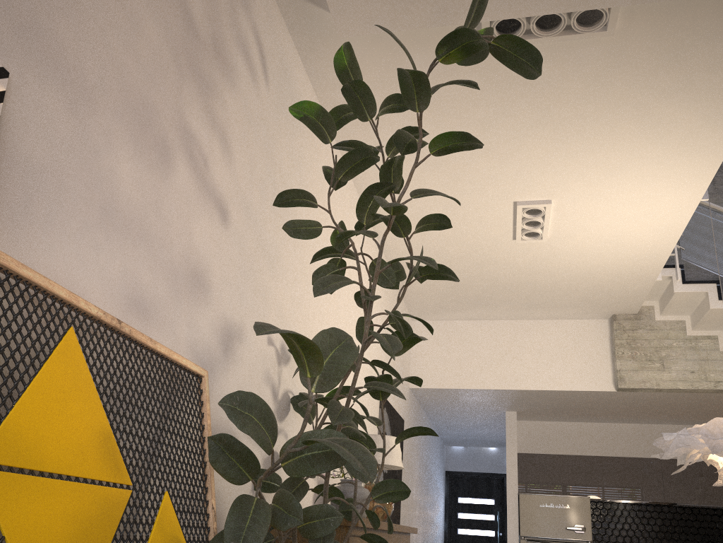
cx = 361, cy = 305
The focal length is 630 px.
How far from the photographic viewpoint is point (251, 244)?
275 centimetres

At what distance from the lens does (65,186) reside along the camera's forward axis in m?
1.59

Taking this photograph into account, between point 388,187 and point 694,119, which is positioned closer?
point 388,187

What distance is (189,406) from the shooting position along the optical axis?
7.22 feet

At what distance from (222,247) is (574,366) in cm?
539

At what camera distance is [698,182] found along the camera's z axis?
4.35 metres

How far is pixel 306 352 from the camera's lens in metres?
1.51

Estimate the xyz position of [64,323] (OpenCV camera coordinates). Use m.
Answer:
(-0.75, 0.04, 1.58)

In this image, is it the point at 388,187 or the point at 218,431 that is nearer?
the point at 218,431

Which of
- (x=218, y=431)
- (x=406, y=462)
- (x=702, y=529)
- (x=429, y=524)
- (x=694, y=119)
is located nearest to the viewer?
(x=218, y=431)

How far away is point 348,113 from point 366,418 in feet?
4.73

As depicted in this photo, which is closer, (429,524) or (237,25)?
(237,25)

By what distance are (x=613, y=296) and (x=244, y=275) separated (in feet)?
15.8

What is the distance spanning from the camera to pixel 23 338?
132 cm

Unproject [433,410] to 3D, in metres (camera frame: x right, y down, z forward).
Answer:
(0.97, 1.40, 8.39)

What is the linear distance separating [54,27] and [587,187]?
3.79 m

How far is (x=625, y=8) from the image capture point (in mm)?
2999

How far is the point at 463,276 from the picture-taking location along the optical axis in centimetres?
616

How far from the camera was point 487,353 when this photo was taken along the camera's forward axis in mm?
7179

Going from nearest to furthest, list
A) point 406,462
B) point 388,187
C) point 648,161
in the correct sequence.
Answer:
point 388,187, point 648,161, point 406,462

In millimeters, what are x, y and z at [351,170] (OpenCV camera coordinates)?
(-40, -534, 2472)

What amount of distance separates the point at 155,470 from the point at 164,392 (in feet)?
0.81

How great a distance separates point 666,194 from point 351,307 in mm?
2426
